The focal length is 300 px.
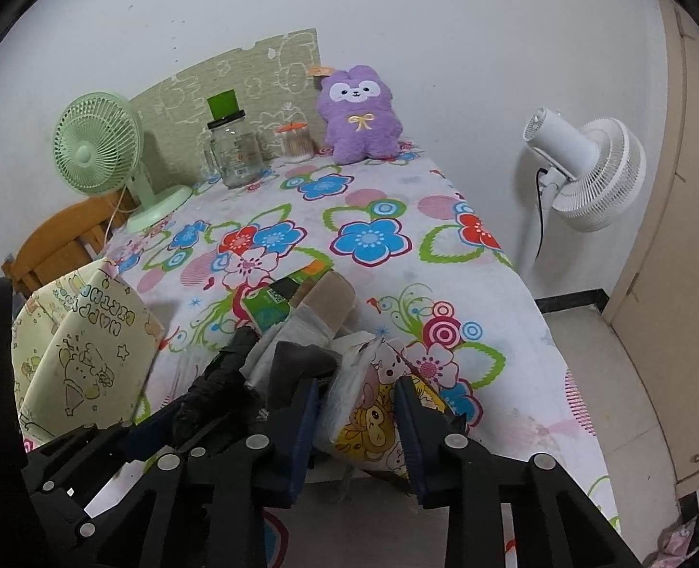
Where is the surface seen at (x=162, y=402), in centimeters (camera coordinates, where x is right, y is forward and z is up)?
(-15.1, 18.9, -9.1)

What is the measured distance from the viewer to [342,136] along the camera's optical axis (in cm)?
46.5

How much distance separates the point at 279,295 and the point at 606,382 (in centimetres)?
118.2

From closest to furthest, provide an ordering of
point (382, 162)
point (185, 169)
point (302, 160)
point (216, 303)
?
1. point (216, 303)
2. point (382, 162)
3. point (302, 160)
4. point (185, 169)

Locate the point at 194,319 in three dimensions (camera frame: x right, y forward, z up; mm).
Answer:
(-148, 254, -31)

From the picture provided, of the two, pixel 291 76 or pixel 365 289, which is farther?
pixel 291 76

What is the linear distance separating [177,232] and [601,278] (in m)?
1.410

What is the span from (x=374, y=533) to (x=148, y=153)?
81.4cm

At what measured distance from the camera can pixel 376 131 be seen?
45.7 centimetres

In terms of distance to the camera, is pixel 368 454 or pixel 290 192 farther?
pixel 290 192

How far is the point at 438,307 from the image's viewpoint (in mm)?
217

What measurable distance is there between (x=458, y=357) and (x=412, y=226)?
166 millimetres

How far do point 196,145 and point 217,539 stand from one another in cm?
73.1

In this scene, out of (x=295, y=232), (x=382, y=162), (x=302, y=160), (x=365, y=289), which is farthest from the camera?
(x=302, y=160)

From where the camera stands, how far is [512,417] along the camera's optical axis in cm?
14.3

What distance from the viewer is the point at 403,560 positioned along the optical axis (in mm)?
95

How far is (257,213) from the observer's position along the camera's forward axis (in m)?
0.398

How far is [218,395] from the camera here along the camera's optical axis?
135mm

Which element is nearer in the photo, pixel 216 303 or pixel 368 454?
pixel 368 454

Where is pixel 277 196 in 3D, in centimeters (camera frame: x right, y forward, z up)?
(-11.0, 43.1, 13.4)

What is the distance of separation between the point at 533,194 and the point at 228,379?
840 mm

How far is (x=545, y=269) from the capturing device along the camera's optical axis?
34.74 inches

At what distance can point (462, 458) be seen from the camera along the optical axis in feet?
0.204
